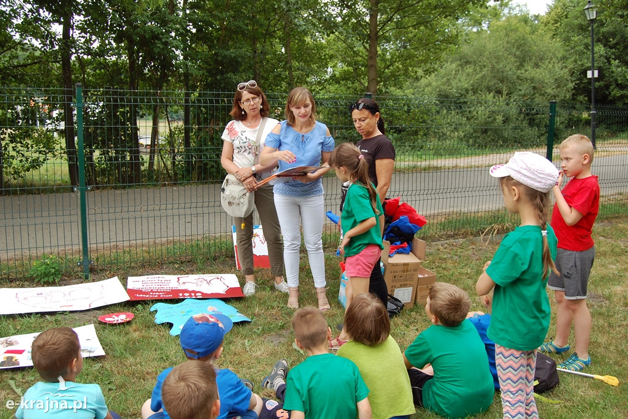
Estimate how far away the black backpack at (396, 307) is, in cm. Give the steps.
Edge pixels: (391, 294), (391, 318)
True size ≈ 20.7 cm
Size in the image = 318 - 294 = 24 px
Focal length ≈ 530 px
Distance = focal length × true size / size in the image = 530 × 20.7 / 24 = 457.1 cm
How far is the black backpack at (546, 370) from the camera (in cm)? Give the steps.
Edge pixels: (544, 354), (541, 394)
True size ≈ 26.3 cm
Size in the image = √((544 - 541)² + (394 - 354)²) = 40 px
Distance = focal length × true size / size in the image = 530 × 26.3 / 40 = 348.5 cm
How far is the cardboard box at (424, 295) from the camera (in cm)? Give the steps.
Edge pixels: (428, 284), (421, 305)
True size ≈ 20.8 cm
Size in the image = √((428 - 421)² + (305 - 284)²) = 22 px
Distance = focal length × true size / size in the image = 530 × 20.8 / 22 = 501.1 cm
